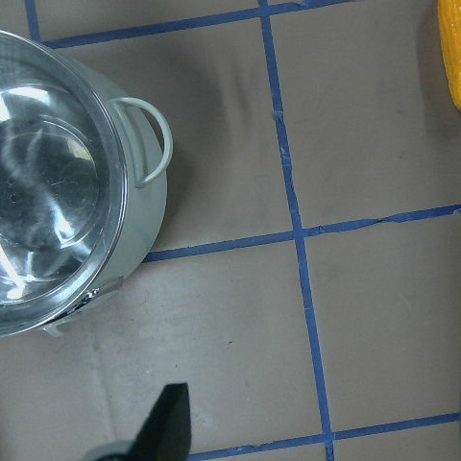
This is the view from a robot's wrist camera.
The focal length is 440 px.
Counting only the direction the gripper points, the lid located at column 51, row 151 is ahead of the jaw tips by 11.3 in.
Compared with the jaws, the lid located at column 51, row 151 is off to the left.
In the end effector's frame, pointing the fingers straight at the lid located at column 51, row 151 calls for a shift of 9.7 in to the left and 4.3 in up.
